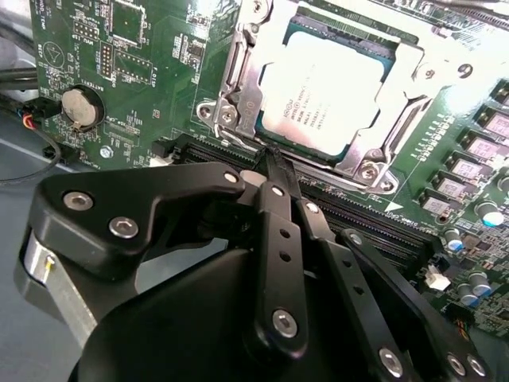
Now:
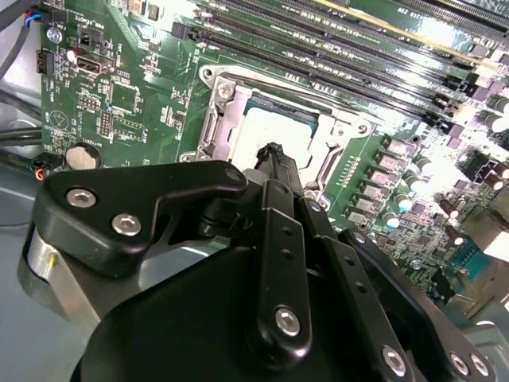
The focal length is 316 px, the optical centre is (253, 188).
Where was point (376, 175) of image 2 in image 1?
[478, 144]
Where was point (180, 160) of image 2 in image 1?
[198, 112]
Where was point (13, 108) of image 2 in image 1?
[11, 44]
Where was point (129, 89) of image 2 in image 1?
[133, 10]
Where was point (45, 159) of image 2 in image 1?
[39, 104]
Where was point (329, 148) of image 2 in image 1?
[408, 100]
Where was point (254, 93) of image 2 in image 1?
[300, 10]
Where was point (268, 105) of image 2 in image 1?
[320, 30]
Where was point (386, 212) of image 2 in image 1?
[483, 203]
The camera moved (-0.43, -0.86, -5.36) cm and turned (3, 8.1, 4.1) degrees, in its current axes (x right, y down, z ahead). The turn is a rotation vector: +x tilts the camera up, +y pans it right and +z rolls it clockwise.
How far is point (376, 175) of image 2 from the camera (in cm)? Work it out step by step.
Match in image 1: (478, 144)
Lens distortion: small
Corrected for the turn = (478, 144) rotated by (-3, -8.1, -4.1) degrees = (413, 151)
Parallax in x = 413 − 376 = 37 px
Pixels from centre = 413 − 253 = 160 px
Depth = (focal length × move right − pixels from centre × move ahead) ÷ parallax = (316 × (-0.43) − 160 × (-5.36)) ÷ 37 = (-135.88 − (-857.6)) ÷ 37 = 721.72 ÷ 37 = 19.5 cm
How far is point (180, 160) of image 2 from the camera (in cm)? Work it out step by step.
Match in image 1: (198, 112)
Lens distortion: small
Corrected for the turn = (198, 112) rotated by (-3, -8.1, -4.1) degrees = (146, 133)
Parallax in x = 146 − 180 = -34 px
Pixels from centre = 146 − 253 = -107 px
Depth = (focal length × move right − pixels from centre × move ahead) ÷ parallax = (316 × (-0.43) − (-107) × (-5.36)) ÷ (-34) = (-135.88 − 573.52) ÷ (-34) = -709.4 ÷ (-34) = 20.9 cm
